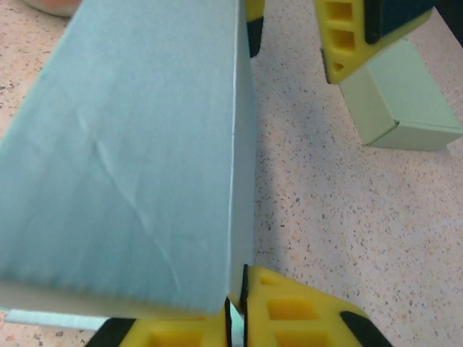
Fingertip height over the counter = 0.10 m
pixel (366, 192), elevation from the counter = 0.00 m
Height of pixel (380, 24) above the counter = 0.15 m
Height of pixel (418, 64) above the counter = 0.04 m
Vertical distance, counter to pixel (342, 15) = 0.14 m
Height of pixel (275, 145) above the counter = 0.00 m
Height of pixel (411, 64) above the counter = 0.04 m
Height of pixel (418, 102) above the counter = 0.04 m
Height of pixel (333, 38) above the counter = 0.14 m
